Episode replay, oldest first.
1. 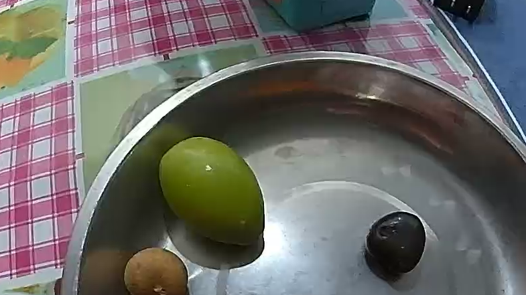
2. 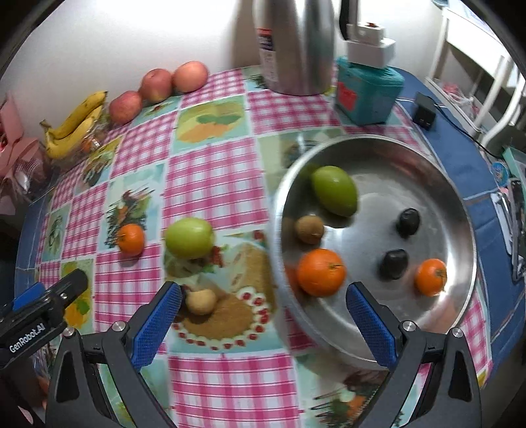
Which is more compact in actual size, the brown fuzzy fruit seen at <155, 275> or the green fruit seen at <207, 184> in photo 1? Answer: the brown fuzzy fruit
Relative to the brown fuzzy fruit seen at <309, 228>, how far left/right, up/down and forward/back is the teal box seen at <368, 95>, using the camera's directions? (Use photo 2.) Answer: right 0.092m, up 0.166m, forward 0.017m
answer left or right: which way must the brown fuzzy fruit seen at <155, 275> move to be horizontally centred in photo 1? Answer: right
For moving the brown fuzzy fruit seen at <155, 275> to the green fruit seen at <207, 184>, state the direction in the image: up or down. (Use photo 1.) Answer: up
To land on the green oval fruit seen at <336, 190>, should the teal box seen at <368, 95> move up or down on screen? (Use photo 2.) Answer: down
